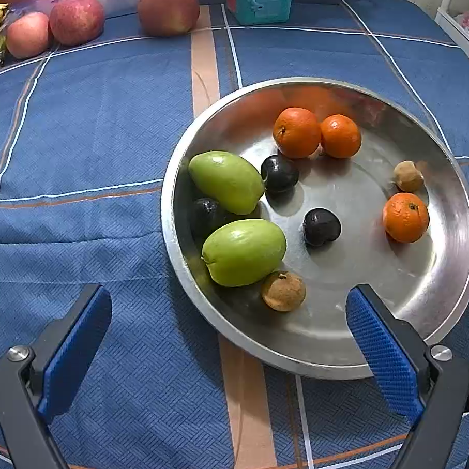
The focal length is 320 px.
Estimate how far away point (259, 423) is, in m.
0.154
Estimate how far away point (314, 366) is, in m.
0.145
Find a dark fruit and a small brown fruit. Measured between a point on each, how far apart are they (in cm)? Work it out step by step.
Dark fruit: pixel (321, 227), depth ~ 20.4 cm
Small brown fruit: pixel (284, 289), depth ~ 17.8 cm
Offset in the image plane ~ 4.5 cm
Depth offset = 20.4 - 17.8 = 2.6 cm
Straight-line distance = sqrt(offset in the image plane**2 + depth offset**2) = sqrt(4.5**2 + 2.6**2) = 5.2 cm
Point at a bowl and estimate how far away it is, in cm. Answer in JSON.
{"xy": [424, 280], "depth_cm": 19.4}
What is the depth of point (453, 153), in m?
0.255
